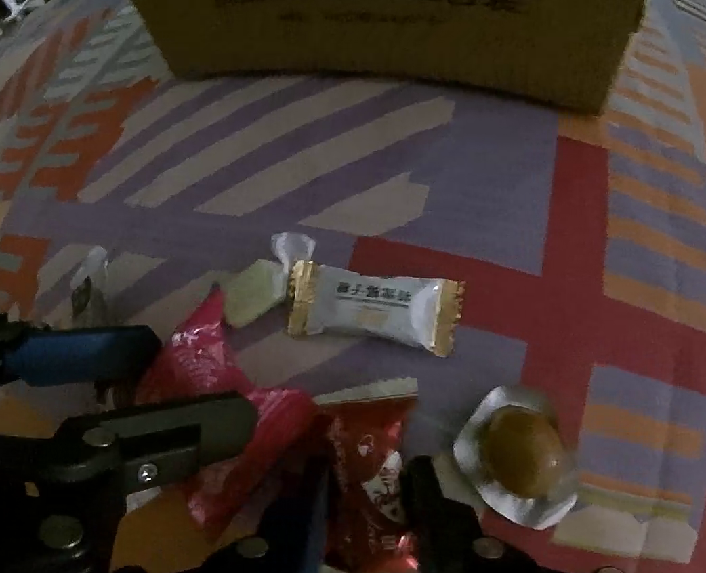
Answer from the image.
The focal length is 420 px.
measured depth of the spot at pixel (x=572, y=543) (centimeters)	10.1
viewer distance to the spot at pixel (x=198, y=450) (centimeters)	8.4
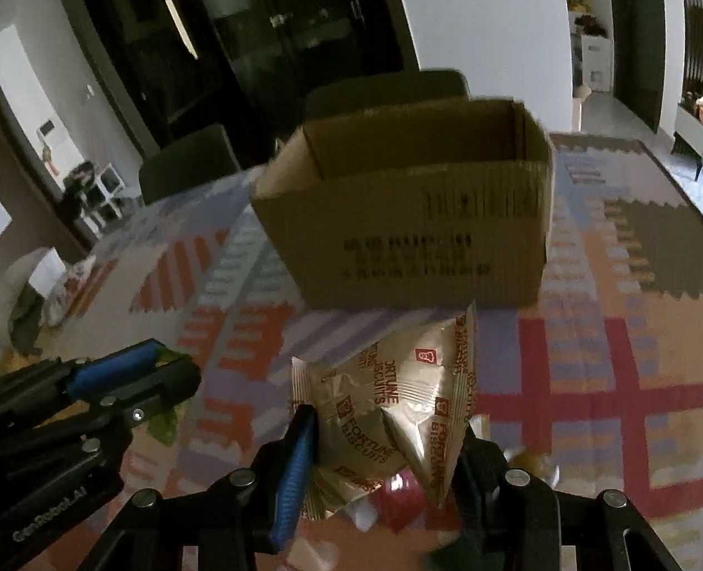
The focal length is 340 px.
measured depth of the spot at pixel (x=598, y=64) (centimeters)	208.4
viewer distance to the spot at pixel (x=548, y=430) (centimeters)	21.3
